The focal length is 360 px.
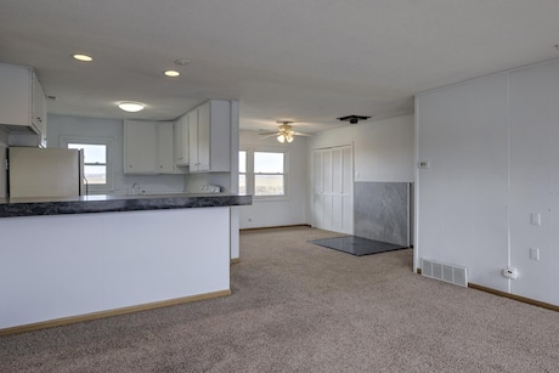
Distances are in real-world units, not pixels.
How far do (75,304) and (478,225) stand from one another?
427 centimetres

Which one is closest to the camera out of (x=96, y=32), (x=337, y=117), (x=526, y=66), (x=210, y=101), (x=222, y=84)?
(x=96, y=32)

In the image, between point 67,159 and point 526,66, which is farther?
point 67,159

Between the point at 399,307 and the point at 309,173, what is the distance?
618cm

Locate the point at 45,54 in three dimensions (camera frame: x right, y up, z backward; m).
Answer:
(-2.17, 1.24, -3.50)

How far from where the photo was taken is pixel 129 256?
357cm

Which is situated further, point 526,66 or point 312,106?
point 312,106

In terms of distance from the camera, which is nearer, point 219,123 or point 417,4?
point 417,4

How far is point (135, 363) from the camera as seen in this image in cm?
260

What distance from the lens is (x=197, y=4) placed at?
2449 millimetres

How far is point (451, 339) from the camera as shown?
9.39 feet

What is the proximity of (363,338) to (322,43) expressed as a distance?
2474 mm

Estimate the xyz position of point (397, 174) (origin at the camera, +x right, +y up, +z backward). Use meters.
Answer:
(2.32, 0.24, -6.95)

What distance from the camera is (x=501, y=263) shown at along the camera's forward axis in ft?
12.9

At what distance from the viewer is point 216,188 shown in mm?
5803

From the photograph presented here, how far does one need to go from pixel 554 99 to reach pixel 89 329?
479cm

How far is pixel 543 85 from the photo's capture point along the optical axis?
3.50 meters

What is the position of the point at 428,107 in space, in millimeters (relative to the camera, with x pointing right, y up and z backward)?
(2000, 1059, -4749)

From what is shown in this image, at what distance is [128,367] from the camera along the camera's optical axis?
255cm

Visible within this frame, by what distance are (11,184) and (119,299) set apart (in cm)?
206

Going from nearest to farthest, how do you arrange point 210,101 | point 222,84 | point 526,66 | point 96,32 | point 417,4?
1. point 417,4
2. point 96,32
3. point 526,66
4. point 222,84
5. point 210,101

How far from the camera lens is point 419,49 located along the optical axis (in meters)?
3.18

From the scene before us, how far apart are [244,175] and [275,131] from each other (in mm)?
1275
